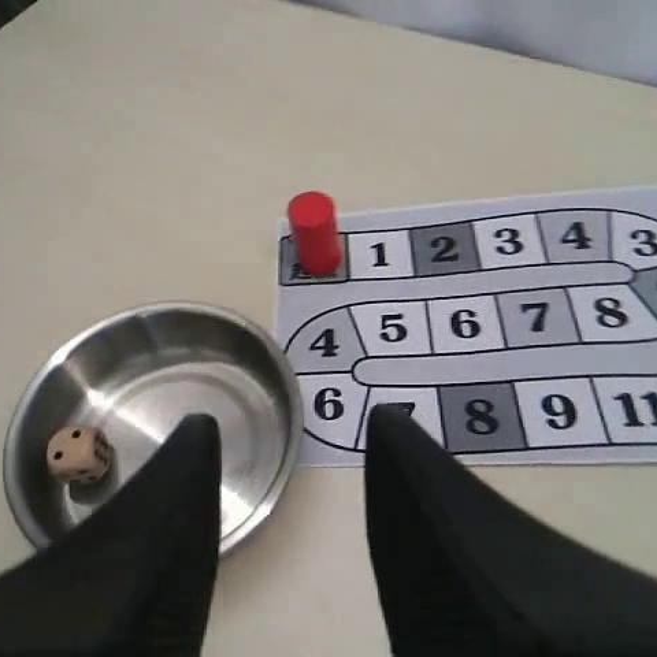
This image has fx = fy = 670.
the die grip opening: 4 cm
